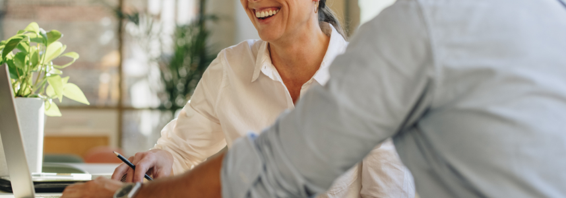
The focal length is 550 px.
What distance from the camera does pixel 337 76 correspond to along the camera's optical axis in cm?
72

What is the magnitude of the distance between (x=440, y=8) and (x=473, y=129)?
0.16m

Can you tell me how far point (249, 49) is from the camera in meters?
1.74

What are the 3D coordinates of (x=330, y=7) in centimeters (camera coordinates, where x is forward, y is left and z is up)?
(202, -17, 33)

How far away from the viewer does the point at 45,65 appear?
145 centimetres

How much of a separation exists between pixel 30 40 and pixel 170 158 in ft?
1.59

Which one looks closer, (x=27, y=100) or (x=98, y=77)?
(x=27, y=100)

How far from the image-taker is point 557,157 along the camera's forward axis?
70cm

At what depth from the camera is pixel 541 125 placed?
695mm

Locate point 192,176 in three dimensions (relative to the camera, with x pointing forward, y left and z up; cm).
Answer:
(81, 13, -12)

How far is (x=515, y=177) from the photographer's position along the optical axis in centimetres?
70

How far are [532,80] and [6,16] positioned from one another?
627 cm

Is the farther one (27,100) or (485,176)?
(27,100)

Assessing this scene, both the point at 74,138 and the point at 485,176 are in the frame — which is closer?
the point at 485,176

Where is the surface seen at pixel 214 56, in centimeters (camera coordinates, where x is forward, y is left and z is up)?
(572, 72, 44)

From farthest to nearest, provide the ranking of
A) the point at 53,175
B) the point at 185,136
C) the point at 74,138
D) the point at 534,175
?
the point at 74,138, the point at 185,136, the point at 53,175, the point at 534,175

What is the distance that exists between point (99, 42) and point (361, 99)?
5.79 metres

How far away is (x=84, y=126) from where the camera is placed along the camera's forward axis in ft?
18.4

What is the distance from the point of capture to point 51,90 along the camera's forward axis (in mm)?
1482

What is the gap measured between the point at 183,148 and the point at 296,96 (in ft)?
1.22

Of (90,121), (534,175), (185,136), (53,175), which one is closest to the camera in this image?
(534,175)

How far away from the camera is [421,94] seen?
72cm

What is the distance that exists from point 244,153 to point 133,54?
18.2 feet
